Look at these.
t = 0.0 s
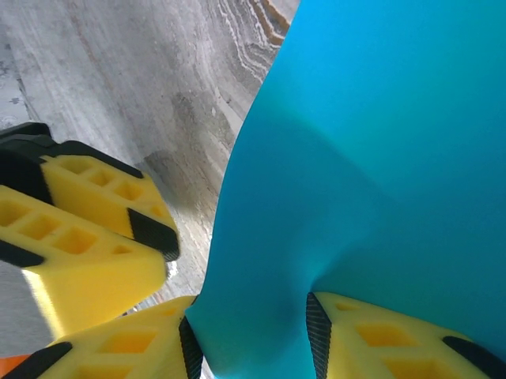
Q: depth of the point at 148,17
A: About 11.6 centimeters.
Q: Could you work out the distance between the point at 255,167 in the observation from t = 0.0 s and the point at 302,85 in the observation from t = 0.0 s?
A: About 2.5 centimeters.
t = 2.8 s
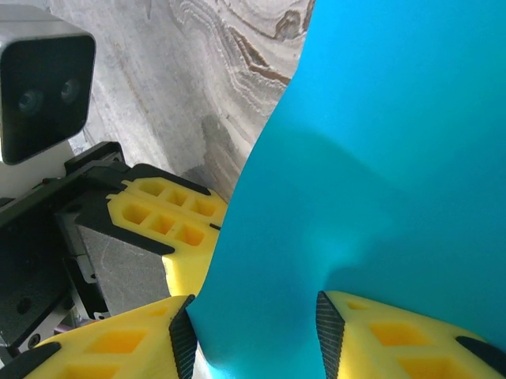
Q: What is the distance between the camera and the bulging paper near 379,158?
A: About 6.7 centimeters.
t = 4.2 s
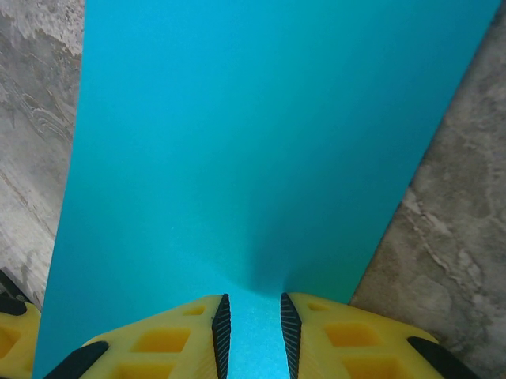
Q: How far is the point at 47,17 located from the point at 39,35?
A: About 1.3 centimeters.
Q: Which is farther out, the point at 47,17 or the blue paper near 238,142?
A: The point at 47,17.
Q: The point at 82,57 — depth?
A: About 10.8 centimeters.
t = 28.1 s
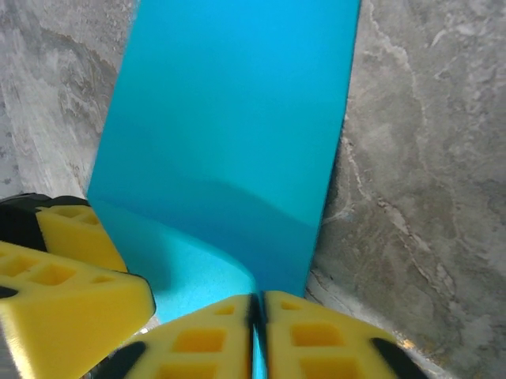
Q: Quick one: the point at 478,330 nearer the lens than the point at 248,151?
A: Yes.
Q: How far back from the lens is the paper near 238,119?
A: About 10.5 centimeters.
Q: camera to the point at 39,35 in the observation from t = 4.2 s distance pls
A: About 12.1 centimeters.
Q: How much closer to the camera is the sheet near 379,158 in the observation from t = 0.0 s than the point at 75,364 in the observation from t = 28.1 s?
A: 2.6 centimeters.
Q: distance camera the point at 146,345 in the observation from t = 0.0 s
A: About 7.1 centimeters.
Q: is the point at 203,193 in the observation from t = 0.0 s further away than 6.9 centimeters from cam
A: Yes.
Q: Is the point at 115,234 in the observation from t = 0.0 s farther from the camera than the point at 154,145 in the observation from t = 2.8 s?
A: No.
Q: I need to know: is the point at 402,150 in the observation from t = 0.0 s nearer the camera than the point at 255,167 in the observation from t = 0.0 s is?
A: Yes.
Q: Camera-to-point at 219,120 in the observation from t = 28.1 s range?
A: About 10.9 centimeters.
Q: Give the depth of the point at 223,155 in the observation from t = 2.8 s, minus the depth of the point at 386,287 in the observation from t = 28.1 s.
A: 4.5 centimeters.
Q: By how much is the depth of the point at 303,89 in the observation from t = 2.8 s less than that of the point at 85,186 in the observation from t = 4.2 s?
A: 6.3 centimeters.
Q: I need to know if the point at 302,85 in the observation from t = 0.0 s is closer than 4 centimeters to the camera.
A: No.
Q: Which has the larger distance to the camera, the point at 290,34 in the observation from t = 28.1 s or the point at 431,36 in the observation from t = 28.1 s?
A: The point at 290,34 in the observation from t = 28.1 s.
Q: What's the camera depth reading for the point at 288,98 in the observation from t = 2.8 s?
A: About 7.6 centimeters.
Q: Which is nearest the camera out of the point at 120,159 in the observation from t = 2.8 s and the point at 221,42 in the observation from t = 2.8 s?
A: The point at 221,42 in the observation from t = 2.8 s.
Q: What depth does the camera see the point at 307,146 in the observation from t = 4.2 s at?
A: About 6.9 centimeters.
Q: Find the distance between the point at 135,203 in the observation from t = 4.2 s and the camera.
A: About 11.9 centimeters.
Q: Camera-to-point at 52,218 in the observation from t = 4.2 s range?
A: About 20.0 centimeters.
